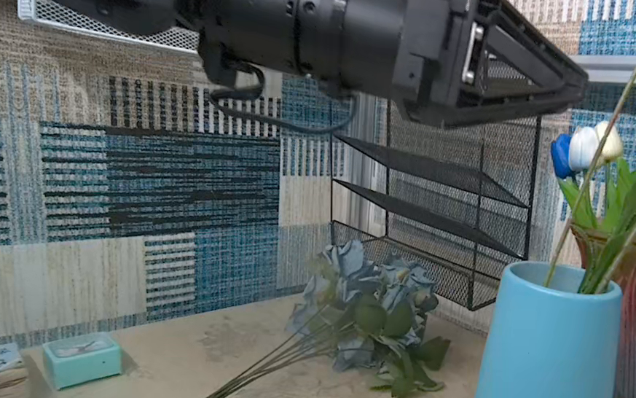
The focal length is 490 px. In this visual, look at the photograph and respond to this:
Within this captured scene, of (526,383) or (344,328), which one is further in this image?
(344,328)

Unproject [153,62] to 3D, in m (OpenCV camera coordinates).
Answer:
(-0.209, -0.171, 0.794)

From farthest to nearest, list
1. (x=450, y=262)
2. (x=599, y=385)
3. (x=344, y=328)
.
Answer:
(x=450, y=262) → (x=344, y=328) → (x=599, y=385)

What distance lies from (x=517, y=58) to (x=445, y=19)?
0.043 meters

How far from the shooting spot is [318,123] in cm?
94.0

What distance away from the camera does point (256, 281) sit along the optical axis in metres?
0.925

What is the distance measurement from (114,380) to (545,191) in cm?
57.5

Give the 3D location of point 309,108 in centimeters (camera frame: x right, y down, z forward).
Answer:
(-0.3, -14.5, 92.7)

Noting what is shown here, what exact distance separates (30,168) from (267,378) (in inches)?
15.27

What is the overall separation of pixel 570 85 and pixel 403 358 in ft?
1.244

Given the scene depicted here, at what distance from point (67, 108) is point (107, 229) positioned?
0.153 m

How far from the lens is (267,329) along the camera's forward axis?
2.447ft

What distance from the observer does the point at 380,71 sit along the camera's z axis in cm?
26.7

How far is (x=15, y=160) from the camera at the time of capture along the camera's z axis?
2.406ft

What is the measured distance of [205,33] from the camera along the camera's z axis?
0.957ft

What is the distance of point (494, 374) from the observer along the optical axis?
0.875ft

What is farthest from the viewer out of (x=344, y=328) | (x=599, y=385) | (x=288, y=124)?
(x=288, y=124)

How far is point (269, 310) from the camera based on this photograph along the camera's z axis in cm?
81.3

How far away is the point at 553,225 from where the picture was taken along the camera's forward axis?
649 millimetres

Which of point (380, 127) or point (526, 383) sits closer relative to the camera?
point (526, 383)

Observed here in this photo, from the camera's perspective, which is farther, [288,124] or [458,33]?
[288,124]

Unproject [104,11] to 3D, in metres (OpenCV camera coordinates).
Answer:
(-0.091, -0.079, 0.274)

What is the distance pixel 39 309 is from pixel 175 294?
0.165 m
